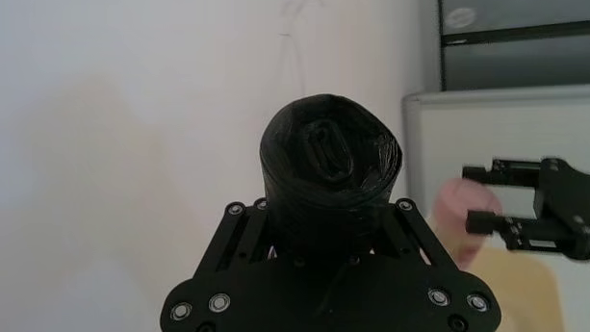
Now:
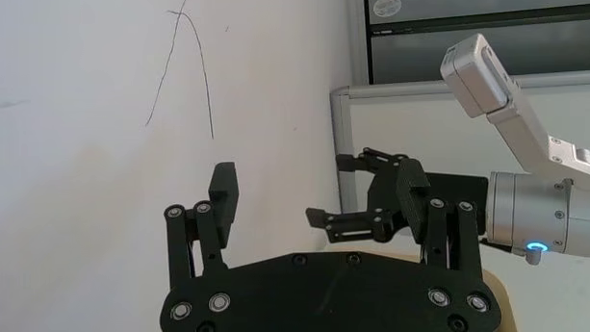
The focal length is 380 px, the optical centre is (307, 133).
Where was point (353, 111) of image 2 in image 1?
[425, 115]
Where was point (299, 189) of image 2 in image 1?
hidden
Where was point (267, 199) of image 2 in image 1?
hidden
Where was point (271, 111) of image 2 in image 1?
hidden
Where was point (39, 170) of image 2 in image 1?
[207, 140]
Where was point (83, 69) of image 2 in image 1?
[231, 76]
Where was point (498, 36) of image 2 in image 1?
[580, 44]
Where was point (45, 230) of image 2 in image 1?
[207, 179]
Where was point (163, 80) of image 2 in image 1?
[274, 84]
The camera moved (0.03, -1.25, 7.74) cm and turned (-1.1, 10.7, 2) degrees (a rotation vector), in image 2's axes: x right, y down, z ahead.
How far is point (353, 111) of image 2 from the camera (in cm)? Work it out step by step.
Match in image 1: (425, 115)
Lens distortion: small
Without the rotation = (425, 115) rotated by (1.1, -10.7, -2) degrees = (350, 106)
Disparity in y = 106 − 111 = -5 px, too small to triangulate
Depth ≈ 77.3 cm
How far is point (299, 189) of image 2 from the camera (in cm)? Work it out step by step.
Match in image 1: hidden, so can't triangulate
Depth ≈ 55.6 cm
